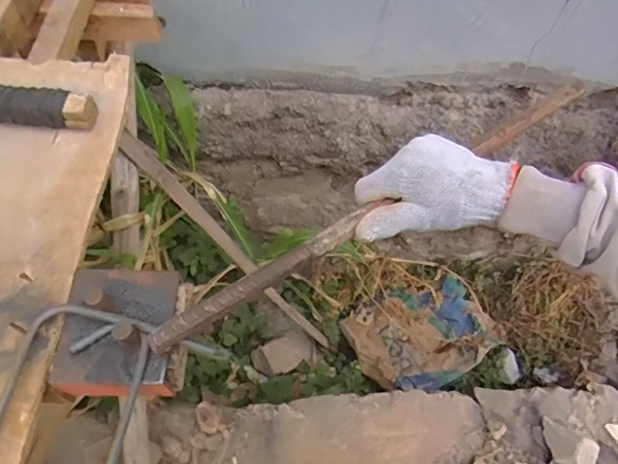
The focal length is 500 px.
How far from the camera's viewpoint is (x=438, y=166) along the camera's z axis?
446 mm

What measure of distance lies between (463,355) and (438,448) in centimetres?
48.5

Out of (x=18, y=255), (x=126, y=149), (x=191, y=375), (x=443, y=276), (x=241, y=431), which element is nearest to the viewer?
(x=18, y=255)

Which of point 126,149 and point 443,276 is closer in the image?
point 126,149

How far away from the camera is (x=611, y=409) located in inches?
55.92

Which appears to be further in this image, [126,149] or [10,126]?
[126,149]

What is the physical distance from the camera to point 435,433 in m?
1.361

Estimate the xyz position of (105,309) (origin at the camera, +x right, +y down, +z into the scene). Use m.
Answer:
(-0.168, 0.064, 0.411)

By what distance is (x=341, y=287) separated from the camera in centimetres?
179.5

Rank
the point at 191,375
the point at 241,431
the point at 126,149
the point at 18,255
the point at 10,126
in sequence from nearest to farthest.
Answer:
the point at 18,255 < the point at 10,126 < the point at 126,149 < the point at 241,431 < the point at 191,375

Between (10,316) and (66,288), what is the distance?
1.90 inches

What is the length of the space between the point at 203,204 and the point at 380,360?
33.56 inches

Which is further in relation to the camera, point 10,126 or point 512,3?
point 512,3

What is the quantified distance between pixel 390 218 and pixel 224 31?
95.8 centimetres

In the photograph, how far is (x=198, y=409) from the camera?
4.345 ft

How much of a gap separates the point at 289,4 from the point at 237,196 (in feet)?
2.159

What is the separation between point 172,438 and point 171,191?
2.102 feet

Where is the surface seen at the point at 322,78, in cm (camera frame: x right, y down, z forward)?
(3.6, -41.6, 135.6)

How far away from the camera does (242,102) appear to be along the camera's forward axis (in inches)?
53.27

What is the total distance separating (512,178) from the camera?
44.0cm

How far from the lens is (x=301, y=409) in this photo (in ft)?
4.469

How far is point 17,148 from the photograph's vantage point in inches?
19.48

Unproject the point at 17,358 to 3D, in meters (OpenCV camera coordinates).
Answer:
(-0.229, 0.100, 0.392)
